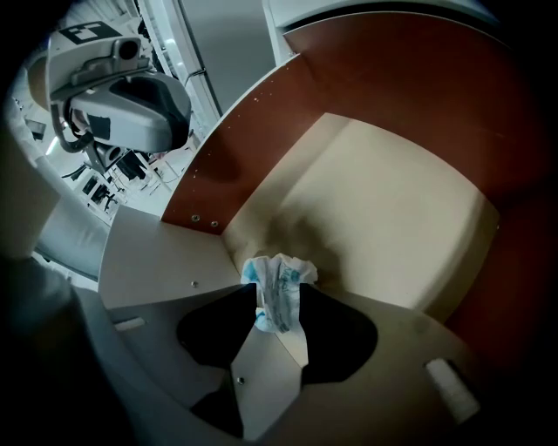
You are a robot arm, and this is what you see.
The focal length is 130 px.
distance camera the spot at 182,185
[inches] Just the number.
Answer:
5.2
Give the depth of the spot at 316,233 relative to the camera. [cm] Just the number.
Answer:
14.8
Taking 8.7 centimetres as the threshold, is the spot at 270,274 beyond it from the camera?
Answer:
yes
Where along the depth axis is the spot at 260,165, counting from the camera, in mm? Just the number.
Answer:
180
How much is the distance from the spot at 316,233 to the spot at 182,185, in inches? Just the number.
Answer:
6.6
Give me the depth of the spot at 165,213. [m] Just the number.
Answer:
0.138
